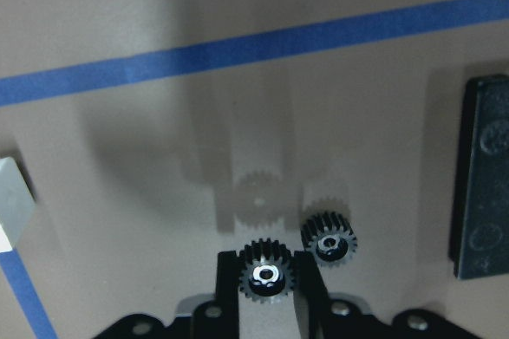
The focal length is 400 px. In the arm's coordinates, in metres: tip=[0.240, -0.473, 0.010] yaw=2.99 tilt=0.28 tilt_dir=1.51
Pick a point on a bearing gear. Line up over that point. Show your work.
Bearing gear: pixel (329, 237)
Going straight down, the gripper lands at: (264, 276)
Offset right in the picture ≈ 0.027 m
Offset up in the picture ≈ 0.012 m
Picture right, in the arm's axes = (cos(yaw), sin(yaw)) = (cos(2.99), sin(2.99)) = (-0.989, 0.151)
Picture up, in the arm's axes = (-sin(yaw), cos(yaw)) = (-0.151, -0.989)
Move = offset right × picture right + offset up × picture up = 0.027 × (-0.989, 0.151) + 0.012 × (-0.151, -0.989) = (-0.029, -0.008) m
Target = tip + move = (0.240, -0.473) + (-0.029, -0.008) = (0.211, -0.481) m
Length of the move = √((-0.029)² + (-0.008)²) = 0.030 m
Lined up already (within 0.02 m)? 0.030 ≥ 0.02, so no
